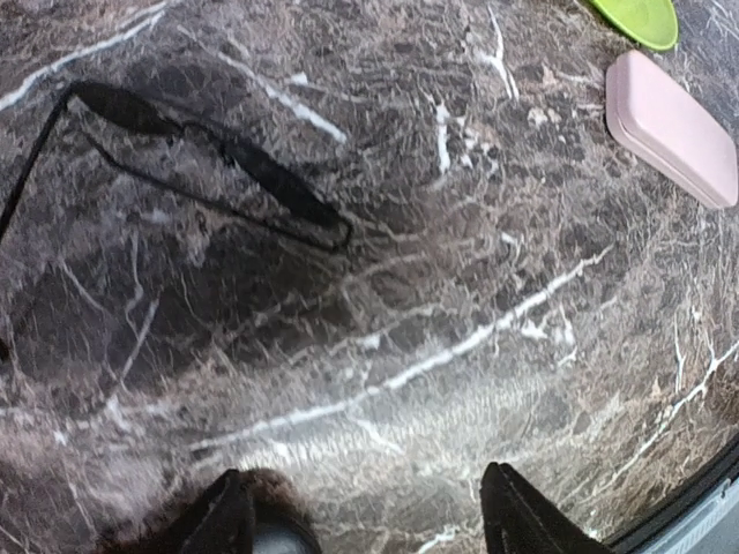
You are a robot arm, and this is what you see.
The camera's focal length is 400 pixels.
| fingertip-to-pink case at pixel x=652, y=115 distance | 28 centimeters |
